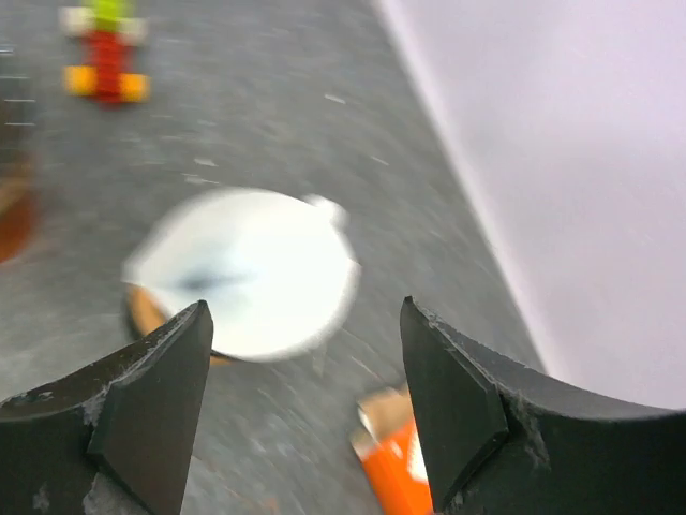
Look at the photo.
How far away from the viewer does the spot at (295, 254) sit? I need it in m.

Approximately 0.24 m.

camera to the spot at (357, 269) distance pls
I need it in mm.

Somewhere near 555 mm.

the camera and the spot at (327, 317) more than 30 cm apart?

no

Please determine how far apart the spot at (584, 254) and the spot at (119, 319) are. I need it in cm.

It comes to 55 cm.

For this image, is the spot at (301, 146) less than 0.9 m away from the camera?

yes

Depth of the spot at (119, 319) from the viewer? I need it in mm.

Roughly 408 mm from the viewpoint.

